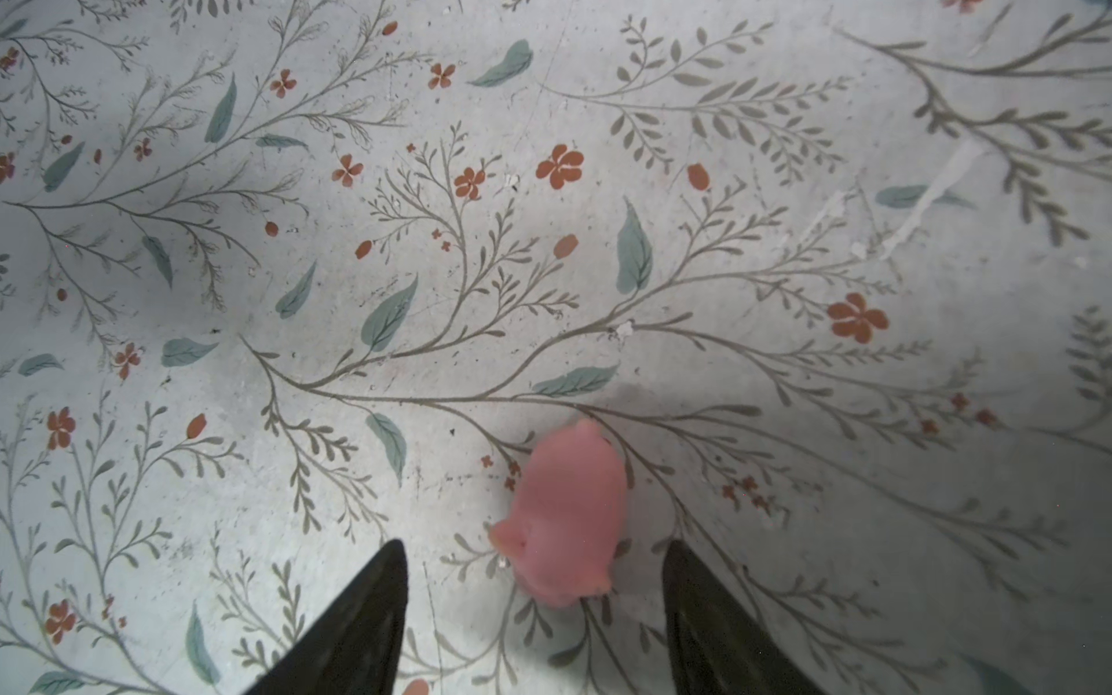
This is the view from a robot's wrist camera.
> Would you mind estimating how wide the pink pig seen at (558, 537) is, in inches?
I'd estimate 1 in.
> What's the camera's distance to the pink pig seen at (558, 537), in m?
Around 0.10 m.
